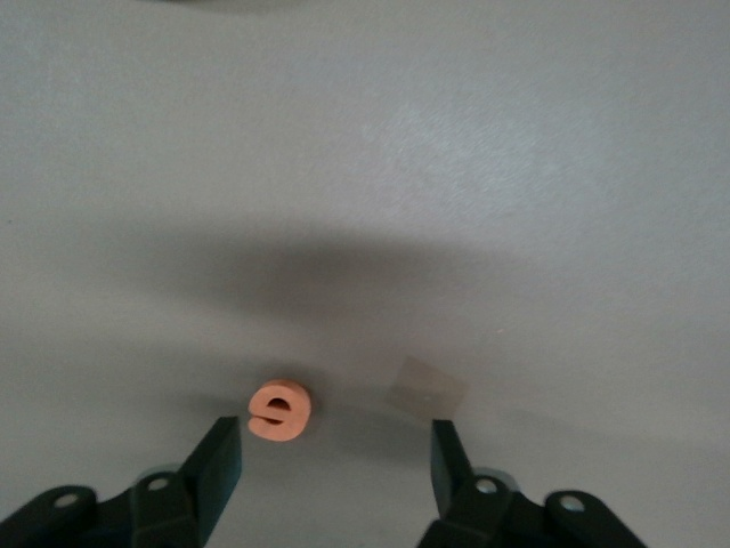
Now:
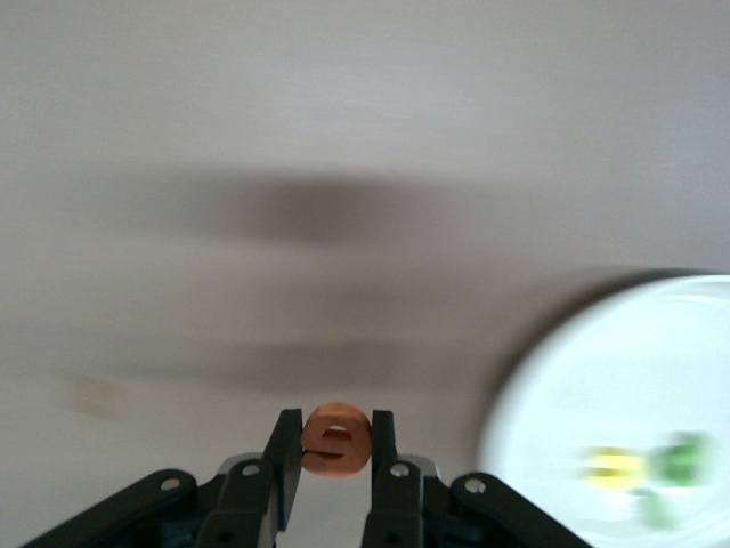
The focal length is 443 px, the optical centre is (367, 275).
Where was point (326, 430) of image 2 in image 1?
moved
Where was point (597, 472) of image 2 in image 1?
out of view
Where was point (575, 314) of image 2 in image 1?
out of view
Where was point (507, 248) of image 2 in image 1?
out of view
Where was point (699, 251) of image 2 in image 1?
out of view
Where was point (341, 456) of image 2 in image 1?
moved
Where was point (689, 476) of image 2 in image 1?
out of view
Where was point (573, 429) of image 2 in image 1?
out of view
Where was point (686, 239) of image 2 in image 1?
out of view
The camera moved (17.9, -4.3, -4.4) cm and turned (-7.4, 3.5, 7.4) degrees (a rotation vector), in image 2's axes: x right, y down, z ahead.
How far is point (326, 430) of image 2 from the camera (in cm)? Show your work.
In image 1: it moved, so can't triangulate
Estimated depth ~ 14.6 cm
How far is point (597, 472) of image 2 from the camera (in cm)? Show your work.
In image 1: out of view, so can't triangulate
Estimated depth ~ 25.2 cm
